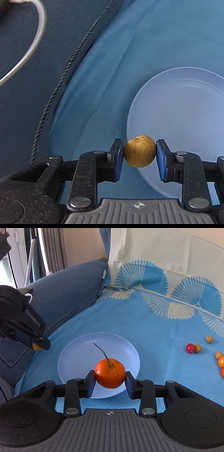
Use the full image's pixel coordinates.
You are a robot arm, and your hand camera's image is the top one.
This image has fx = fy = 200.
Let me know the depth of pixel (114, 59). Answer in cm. Its depth is about 31.6 cm.
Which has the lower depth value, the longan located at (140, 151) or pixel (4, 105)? The longan located at (140, 151), I think.
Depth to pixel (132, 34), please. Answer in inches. I'd estimate 13.0 in.
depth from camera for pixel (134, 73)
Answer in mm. Somewhere near 310 mm.
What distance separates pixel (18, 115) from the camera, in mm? 195 mm, roughly.
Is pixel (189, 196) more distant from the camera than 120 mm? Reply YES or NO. NO
